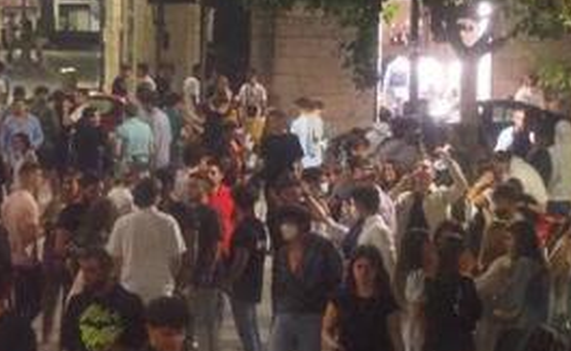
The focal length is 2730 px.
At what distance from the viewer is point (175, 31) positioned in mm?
51239

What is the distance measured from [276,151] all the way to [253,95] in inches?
402

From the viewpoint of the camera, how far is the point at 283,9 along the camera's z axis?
41696mm

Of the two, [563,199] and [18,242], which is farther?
[563,199]

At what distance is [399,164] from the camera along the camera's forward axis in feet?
83.8

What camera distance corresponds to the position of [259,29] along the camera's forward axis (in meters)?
47.3

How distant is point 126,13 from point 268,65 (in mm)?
8526

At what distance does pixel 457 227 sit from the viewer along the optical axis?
57.4 ft

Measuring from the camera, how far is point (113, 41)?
59.9m

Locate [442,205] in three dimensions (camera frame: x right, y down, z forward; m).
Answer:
(1.18, 0.23, 20.53)

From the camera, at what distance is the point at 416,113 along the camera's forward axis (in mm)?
35699

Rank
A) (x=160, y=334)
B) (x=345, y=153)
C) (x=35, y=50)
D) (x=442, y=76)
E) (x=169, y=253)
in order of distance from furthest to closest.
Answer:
1. (x=35, y=50)
2. (x=442, y=76)
3. (x=345, y=153)
4. (x=169, y=253)
5. (x=160, y=334)

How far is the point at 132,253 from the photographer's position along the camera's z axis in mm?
18469

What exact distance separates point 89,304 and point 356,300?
2371 mm

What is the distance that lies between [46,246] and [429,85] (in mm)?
19152

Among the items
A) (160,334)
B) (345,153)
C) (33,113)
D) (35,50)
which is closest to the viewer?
(160,334)

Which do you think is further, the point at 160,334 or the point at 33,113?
the point at 33,113

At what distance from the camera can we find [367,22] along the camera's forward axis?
1517 inches

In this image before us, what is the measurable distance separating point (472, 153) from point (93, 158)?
5.17 m

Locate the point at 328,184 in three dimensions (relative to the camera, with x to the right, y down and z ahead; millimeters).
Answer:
(420, 84, 26580)

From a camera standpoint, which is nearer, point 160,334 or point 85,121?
point 160,334

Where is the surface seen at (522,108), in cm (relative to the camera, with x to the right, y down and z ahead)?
(291, -82, 3361)

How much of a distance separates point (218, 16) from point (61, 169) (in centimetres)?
1897
